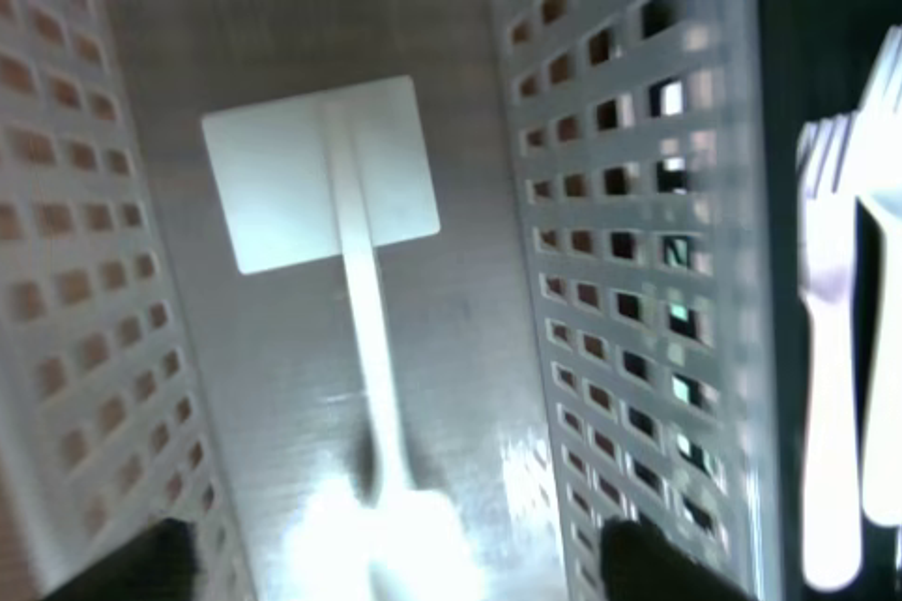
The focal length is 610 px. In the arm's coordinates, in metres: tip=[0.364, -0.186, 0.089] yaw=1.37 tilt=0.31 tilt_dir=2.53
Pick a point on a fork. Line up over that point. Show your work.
Fork: at (826, 195)
Spot straight below the gripper: (348, 397)
Offset right in the picture ~ 0.143 m
Offset up in the picture ~ 0.062 m
Picture right, in the arm's axes = (cos(yaw), sin(yaw)) = (cos(1.37), sin(1.37)) = (0.199, 0.980)
Picture up, in the arm's axes = (-sin(yaw), cos(yaw)) = (-0.980, 0.199)
Move = offset right * picture right + offset up * picture up = 0.143 * (0.199, 0.980) + 0.062 * (-0.980, 0.199) = (-0.032, 0.152) m
New position = tip + move = (0.364, -0.186) + (-0.032, 0.152) = (0.332, -0.034) m
Length of the move = sqrt((-0.032)**2 + 0.152**2) = 0.155 m
Lined up before moving (within 0.02 m)? 0.155 >= 0.02, so no
